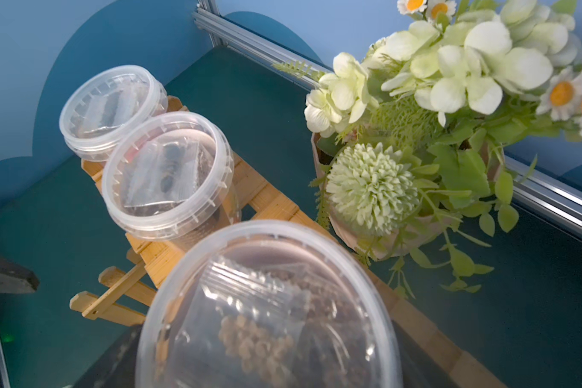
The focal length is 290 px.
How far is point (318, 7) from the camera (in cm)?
51.1
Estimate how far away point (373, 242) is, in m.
0.212
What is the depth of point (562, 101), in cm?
13.5
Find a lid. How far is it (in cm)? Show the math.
Pixel: (114, 101)
Opposite edges: (65, 140), (150, 73)
Size in pixels = √((150 − 65)² + (140 − 73)²) = 108 px
True size ≈ 6.5 cm
Depth = focal length × true size ÷ size in pixels = 290 × 6.5 ÷ 108 = 17.5 cm
